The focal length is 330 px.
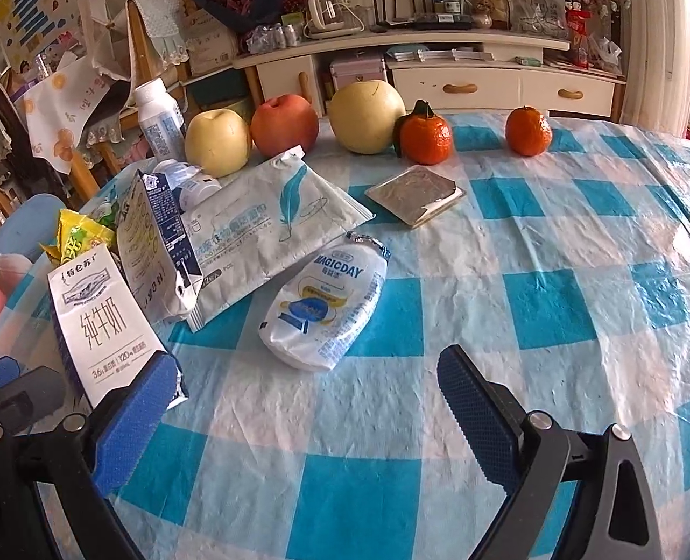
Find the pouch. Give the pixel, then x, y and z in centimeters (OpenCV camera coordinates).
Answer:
[328,302], at (-0.9, 1.3, 18.9)

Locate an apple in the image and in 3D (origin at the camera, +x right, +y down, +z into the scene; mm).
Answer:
(285, 124), at (-60, -164, 316)

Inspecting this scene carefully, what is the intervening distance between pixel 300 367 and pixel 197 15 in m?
1.72

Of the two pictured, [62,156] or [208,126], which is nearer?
[208,126]

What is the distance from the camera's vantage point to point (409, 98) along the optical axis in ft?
3.86

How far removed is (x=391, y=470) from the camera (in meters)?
0.14

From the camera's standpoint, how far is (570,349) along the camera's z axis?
15.7 centimetres

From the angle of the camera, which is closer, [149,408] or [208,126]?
[149,408]

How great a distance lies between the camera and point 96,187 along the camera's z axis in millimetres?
1140

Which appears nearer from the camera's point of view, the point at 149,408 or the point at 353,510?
the point at 149,408

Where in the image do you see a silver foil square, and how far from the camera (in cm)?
(417, 194), 25.3 cm

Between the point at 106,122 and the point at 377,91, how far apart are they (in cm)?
141.4

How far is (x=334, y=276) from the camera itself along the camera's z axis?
19.6 centimetres

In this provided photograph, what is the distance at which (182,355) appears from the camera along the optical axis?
0.19 meters

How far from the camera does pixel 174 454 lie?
0.15 metres

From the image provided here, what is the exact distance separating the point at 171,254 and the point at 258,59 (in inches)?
50.80

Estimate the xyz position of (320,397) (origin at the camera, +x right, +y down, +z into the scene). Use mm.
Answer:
(-12, 62, 167)

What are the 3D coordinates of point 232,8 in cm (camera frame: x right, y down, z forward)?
(-42.5, -111.0, 95.1)

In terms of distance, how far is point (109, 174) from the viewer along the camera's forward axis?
136.5 cm

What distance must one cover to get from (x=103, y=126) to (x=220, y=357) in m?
1.50

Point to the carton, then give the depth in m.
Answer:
(97, 323), 0.154 m
